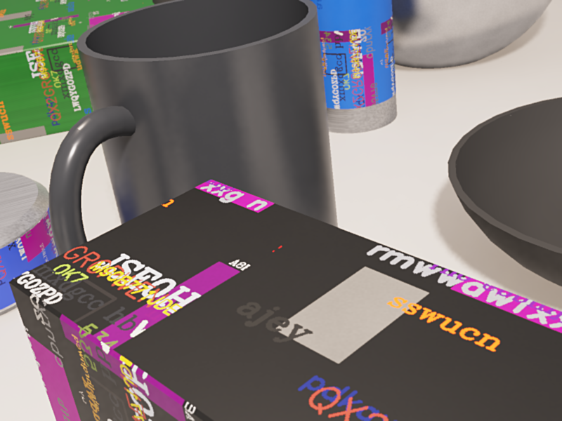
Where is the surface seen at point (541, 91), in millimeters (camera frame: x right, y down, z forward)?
(155, -71, 461)

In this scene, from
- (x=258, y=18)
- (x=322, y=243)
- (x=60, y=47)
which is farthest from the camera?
(x=60, y=47)

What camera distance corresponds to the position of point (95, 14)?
53.0 centimetres

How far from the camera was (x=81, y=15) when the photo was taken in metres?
0.533

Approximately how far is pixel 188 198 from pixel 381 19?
0.240 m

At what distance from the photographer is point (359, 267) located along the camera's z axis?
17.2 cm

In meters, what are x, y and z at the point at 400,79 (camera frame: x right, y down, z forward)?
(0.078, -0.086, 0.509)

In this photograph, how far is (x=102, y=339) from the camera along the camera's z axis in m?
0.160

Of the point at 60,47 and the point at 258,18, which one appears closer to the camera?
the point at 258,18

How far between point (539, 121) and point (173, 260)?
0.719ft

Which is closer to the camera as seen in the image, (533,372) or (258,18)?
(533,372)

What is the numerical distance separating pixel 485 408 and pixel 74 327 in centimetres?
8.7

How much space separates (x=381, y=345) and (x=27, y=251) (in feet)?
0.681

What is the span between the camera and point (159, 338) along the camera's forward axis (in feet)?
0.518

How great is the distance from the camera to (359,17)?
40.8cm

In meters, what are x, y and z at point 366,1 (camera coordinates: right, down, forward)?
(0.045, -0.109, 0.406)

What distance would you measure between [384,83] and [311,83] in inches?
7.02

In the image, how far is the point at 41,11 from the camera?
0.559m

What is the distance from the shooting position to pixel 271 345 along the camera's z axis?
0.151m

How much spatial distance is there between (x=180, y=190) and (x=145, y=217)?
0.052 metres

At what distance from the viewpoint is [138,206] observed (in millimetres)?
270

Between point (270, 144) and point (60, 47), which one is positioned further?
point (60, 47)

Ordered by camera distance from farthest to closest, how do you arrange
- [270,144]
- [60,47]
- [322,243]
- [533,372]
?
[60,47] > [270,144] > [322,243] > [533,372]
